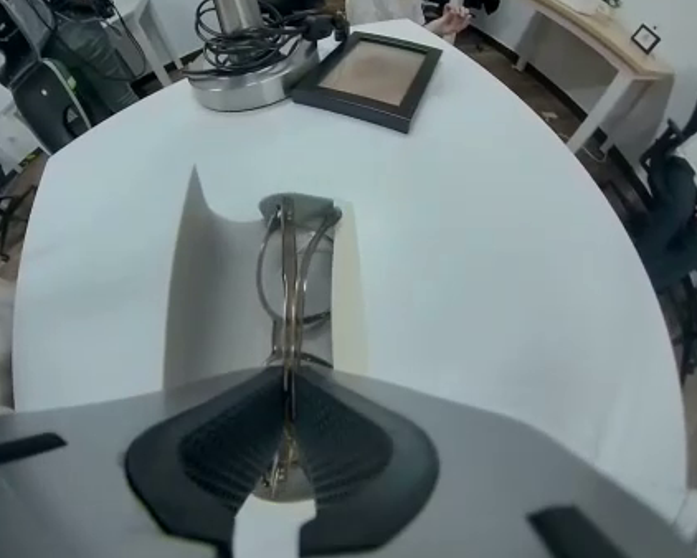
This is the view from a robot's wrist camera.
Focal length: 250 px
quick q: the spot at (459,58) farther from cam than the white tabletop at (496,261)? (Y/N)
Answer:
Y.
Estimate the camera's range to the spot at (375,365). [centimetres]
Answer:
Close to 13.9 centimetres.
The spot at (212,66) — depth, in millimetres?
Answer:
About 171 millimetres from the camera.
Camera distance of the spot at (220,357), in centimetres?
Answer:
That's 13.3 centimetres.
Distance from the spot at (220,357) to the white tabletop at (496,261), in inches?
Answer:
Roughly 7.3 inches in a straight line.
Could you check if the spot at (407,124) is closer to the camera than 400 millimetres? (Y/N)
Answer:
Y.
